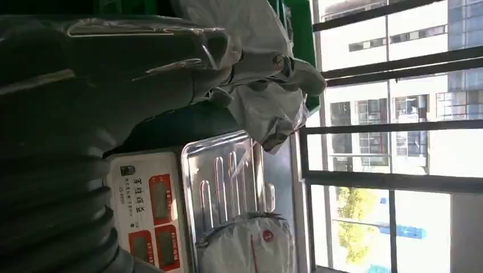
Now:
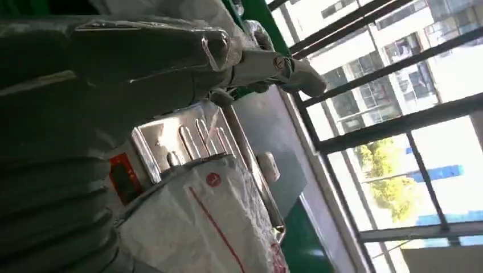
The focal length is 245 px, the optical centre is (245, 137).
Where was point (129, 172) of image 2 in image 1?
[167, 191]
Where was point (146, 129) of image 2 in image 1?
[192, 156]
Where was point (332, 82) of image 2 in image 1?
[337, 115]
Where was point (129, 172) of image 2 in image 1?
[167, 192]
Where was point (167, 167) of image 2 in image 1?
[198, 193]
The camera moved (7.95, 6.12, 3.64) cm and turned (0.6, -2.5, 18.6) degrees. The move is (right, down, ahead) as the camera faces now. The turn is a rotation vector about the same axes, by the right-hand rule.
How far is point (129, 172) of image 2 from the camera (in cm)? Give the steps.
Same point in image 1: (167, 191)
Lens distortion: small
Without the rotation = (167, 191) rotated by (-0.6, 2.5, -18.6) degrees = (200, 213)
Parallax in x = 200 − 129 = 71 px
Pixels from centre = 200 − 245 = -45 px
Depth = (focal length × move right − pixels from centre × move ahead) ÷ parallax = (245 × 7.95 − (-45) × 3.64) ÷ 71 = (1947.75 − (-163.8)) ÷ 71 = 2111.55 ÷ 71 = 29.7 cm
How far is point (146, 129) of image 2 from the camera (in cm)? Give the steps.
Same point in image 1: (192, 156)
Lens distortion: small
Without the rotation = (192, 156) rotated by (-0.6, 2.5, -18.6) degrees = (212, 172)
Parallax in x = 212 − 146 = 66 px
Pixels from centre = 212 − 245 = -33 px
Depth = (focal length × move right − pixels from centre × move ahead) ÷ parallax = (245 × 7.95 − (-33) × 3.64) ÷ 66 = (1947.75 − (-120.12)) ÷ 66 = 2067.87 ÷ 66 = 31.3 cm
